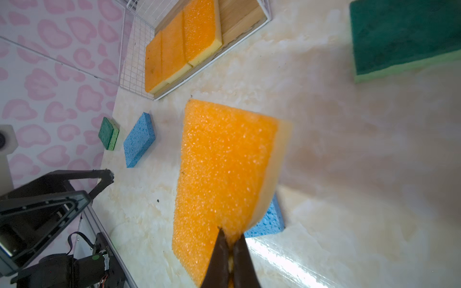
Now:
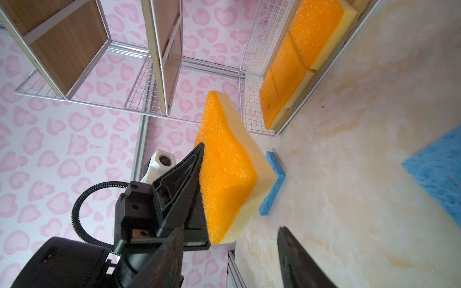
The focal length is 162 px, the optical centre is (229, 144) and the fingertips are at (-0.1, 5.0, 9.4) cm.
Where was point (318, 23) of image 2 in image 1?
[201, 31]
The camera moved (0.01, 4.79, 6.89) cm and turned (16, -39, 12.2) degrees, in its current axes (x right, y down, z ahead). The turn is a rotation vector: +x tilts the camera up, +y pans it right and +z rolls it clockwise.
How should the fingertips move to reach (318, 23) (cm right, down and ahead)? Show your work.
Match in image 1: (201, 31)
Lens distortion: small
Corrected for the turn = (201, 31) rotated by (-16, 39, -12.2) degrees = (296, 80)
Shift in y = 80 - 23 = 57 px
Pixels from centre = 80 - 144 = -64 px
Depth = (focal length * move down - pixels from centre * move ahead) / shift = (162 * 4.79 - (-64) * 6.89) / 57 = (775.98 - (-440.96)) / 57 = 1216.94 / 57 = 21.3 cm
Right of the camera ≈ 11.8 cm
Down from the camera ≈ -15.0 cm
From the fingertips = (right, down, depth) - fingertips = (11.8, -15.0, 21.3) - (-0.1, 5.0, 9.4) = (11.9, -20.0, 11.9) cm
Between the fingers? no
